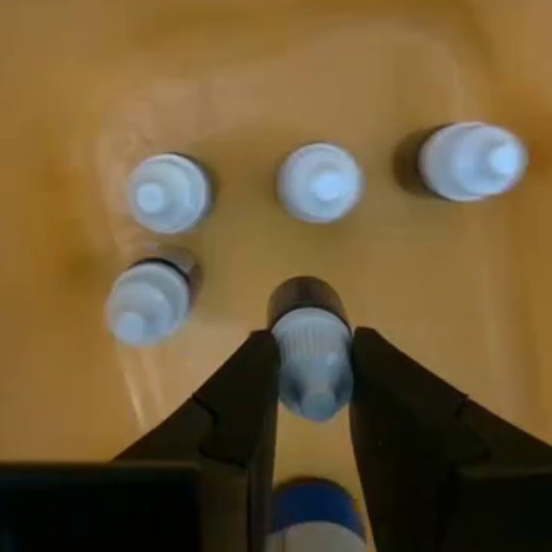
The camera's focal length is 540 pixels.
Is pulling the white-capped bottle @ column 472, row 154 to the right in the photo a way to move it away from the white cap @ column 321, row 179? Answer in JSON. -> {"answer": "yes"}
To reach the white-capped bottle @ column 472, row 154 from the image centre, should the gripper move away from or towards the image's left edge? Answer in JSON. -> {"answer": "away from"}
